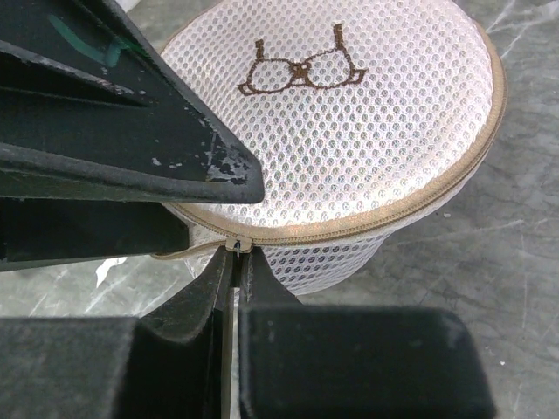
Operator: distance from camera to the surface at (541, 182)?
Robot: Maybe 0.262 m.
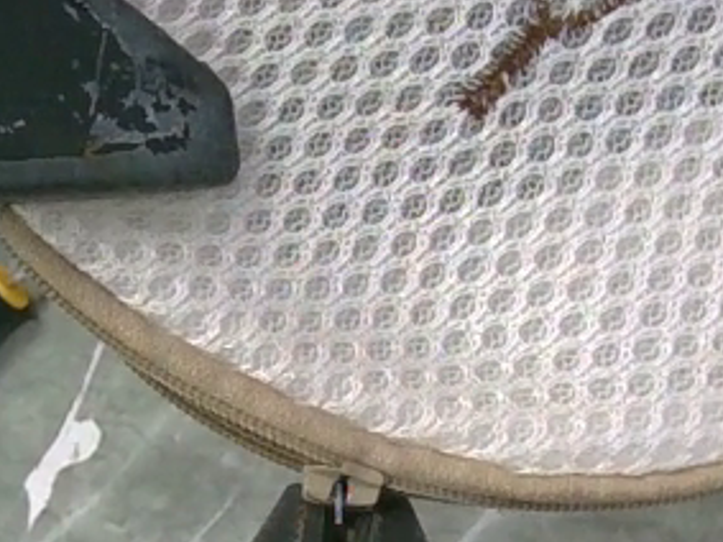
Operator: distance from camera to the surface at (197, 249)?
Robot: Maybe 0.139 m.
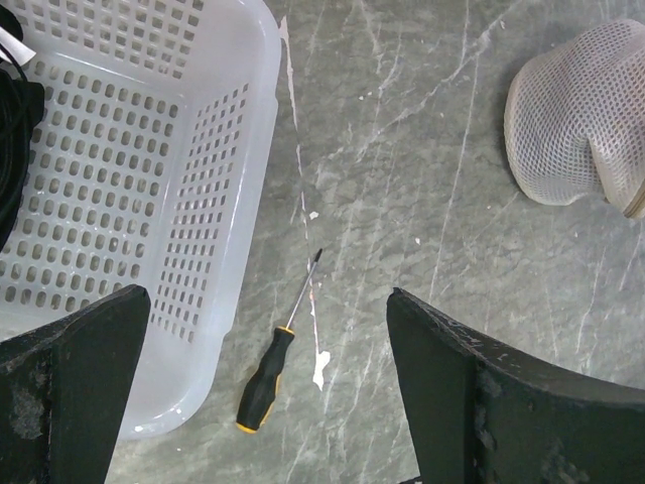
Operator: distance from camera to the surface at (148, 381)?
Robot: Maybe 0.244 m.
